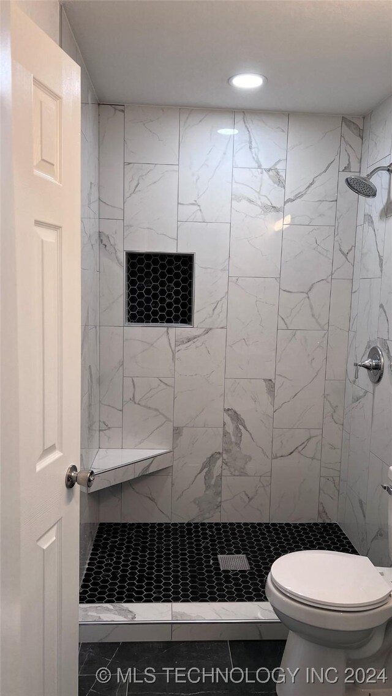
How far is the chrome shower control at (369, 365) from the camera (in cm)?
266.8
